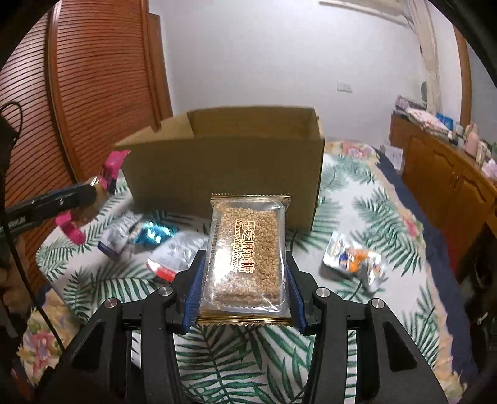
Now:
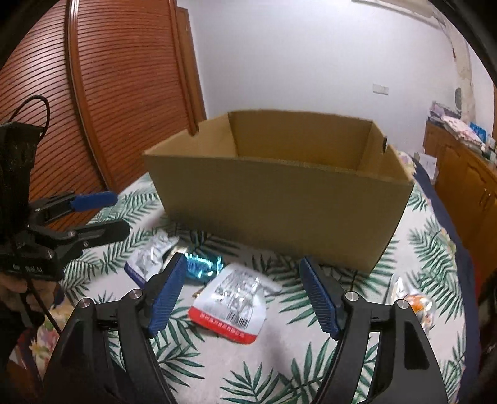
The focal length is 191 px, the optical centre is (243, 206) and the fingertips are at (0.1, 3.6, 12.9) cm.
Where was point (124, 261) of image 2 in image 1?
[97, 241]
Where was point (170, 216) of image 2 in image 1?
[136, 200]
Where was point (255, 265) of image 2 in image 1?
[205, 230]
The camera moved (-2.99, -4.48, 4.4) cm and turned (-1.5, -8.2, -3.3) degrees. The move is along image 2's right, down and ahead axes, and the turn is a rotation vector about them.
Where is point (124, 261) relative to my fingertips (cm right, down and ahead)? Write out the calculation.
Same point in image 1: (97, 241)
Lens distortion: too large to triangulate
Estimated depth: about 23.9 cm
Right of the camera: about -18.0 cm
Down from the camera: about 8.3 cm
From the fingertips = (right, down, depth) - fingertips = (-18.0, 8.3, 23.9) - (0.1, 3.6, 12.9) = (-18.1, 4.7, 11.0) cm
Between the fingers? no
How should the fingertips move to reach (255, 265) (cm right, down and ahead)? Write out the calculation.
Same point in image 1: (205, 230)
Lens distortion: small
Without the rotation = (205, 230) rotated by (1.5, 8.2, 3.3) degrees = (232, 223)
Parallax in y = 223 - 265 = -42 px
Pixels from centre = 223 - 206 = 17 px
Depth = (focal length * move down - pixels from centre * move ahead) / parallax = (191 * (-4.48) - 17 * 4.4) / (-42) = (-855.68 - 74.8) / (-42) = -930.48 / (-42) = 22.2 cm
Right of the camera: about 1.4 cm
Down from the camera: about 7.1 cm
From the fingertips = (right, down, depth) - fingertips = (1.4, 7.1, 22.2) - (0.1, 3.6, 12.9) = (1.3, 3.5, 9.3) cm
Between the fingers? no
